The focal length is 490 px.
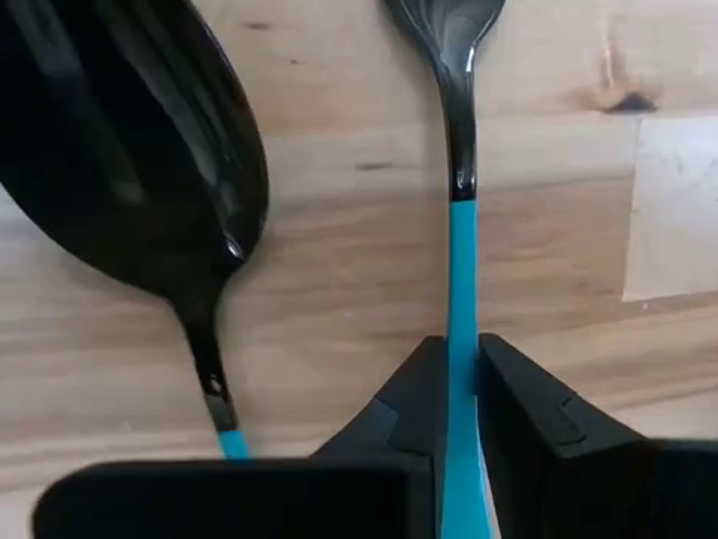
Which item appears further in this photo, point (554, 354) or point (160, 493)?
point (554, 354)

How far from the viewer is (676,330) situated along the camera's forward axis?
117mm

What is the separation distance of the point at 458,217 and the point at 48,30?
0.075 m

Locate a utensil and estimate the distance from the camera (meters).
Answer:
(458, 178), 0.098 meters

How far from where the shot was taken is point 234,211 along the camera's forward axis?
9.2cm

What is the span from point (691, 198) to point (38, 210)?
0.134 metres

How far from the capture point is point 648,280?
0.366 ft

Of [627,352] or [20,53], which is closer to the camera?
[20,53]

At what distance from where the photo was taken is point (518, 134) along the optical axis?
97 mm

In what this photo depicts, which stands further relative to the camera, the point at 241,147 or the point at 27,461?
the point at 27,461

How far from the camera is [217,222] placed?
93mm

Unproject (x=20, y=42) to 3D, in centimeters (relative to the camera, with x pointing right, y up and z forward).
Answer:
(-5.1, 3.4, 7.8)

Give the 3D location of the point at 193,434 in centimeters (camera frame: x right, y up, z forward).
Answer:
(-3.6, -3.6, 11.0)

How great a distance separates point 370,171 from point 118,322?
0.192 feet

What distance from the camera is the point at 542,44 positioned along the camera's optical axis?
9.2cm

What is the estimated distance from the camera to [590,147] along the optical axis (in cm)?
10.0

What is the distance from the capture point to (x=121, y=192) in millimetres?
88

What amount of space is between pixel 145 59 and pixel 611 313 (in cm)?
11.1
